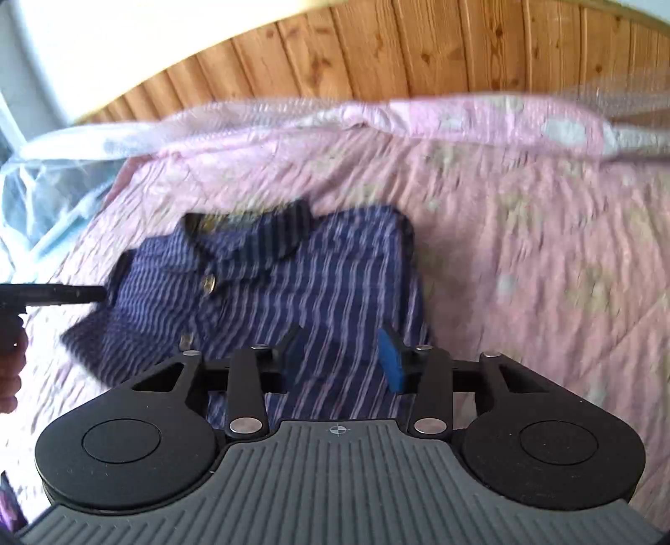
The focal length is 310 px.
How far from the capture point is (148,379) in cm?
6.9

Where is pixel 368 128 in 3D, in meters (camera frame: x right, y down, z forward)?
(0.032, -0.195, 0.413)

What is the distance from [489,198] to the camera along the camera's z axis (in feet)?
0.949

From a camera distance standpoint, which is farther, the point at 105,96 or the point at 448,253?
the point at 105,96

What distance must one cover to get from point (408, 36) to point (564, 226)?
1.050ft

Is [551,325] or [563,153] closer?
[551,325]

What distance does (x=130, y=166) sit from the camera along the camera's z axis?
0.587 m

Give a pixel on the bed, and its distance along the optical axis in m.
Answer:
(524,252), 0.239 m

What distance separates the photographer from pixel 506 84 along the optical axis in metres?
0.347

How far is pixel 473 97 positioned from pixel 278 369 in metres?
0.402

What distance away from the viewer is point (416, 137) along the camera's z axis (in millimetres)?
386

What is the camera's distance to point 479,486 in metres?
0.039

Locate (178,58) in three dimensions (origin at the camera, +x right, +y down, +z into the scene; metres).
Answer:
(-0.313, -0.385, 0.422)

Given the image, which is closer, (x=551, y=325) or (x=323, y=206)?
(x=551, y=325)

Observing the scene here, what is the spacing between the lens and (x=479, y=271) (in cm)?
24.0

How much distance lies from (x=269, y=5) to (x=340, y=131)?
23.9cm

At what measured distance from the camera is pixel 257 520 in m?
0.033

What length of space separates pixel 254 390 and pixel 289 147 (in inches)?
15.84
